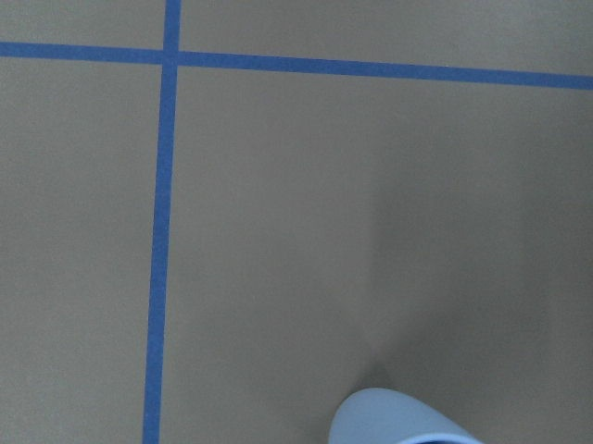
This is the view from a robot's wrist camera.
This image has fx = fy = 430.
What is the depth value of the point at column 285, row 386 in mm?

about 270 mm

What's the distance from my viewpoint to the point at column 173, row 362 in mm?

about 267 mm

I'd like the distance from the camera to the point at column 397, row 326. Measure in mm.

about 278 mm

What is the true 3D distance from the point at column 285, row 386 to the point at column 291, row 327 in mm?

about 36 mm

distance camera the point at column 291, row 327
Measure in mm.

about 273 mm

Range to the point at column 43, row 173 in mm?

about 271 mm

